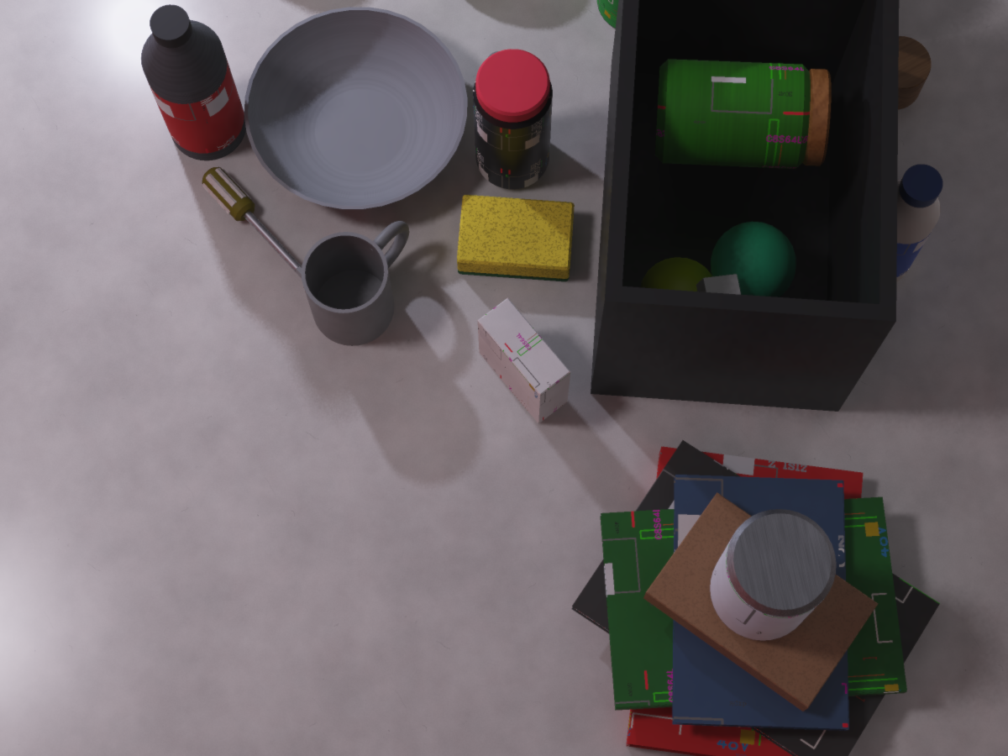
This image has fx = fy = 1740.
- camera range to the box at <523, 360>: 4.4 feet
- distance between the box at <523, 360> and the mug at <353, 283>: 0.6 feet
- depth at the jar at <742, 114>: 4.2 feet
